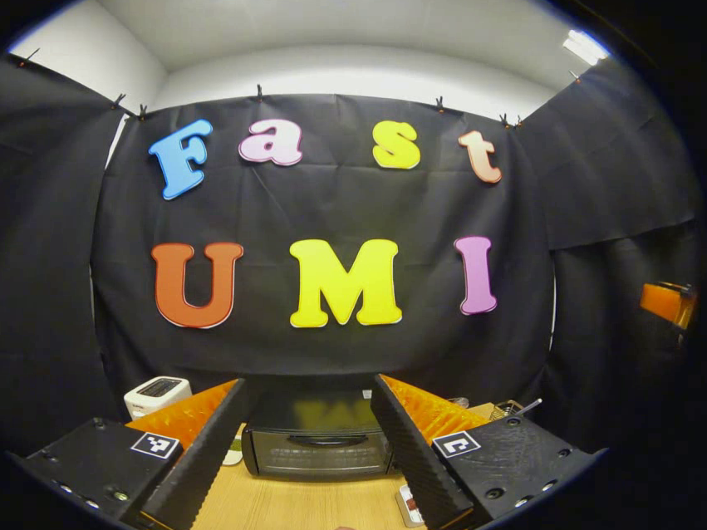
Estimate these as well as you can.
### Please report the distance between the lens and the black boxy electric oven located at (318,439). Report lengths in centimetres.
That's 34.6 cm.

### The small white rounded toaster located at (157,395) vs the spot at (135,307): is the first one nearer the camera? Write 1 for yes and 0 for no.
1

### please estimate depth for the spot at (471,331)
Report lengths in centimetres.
Somewhere near 77.9 cm.

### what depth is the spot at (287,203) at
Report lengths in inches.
About 30.4 in.

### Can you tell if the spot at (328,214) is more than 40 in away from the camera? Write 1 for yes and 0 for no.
0

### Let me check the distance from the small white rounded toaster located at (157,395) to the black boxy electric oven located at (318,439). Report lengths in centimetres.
About 41.7 cm, straight-line.

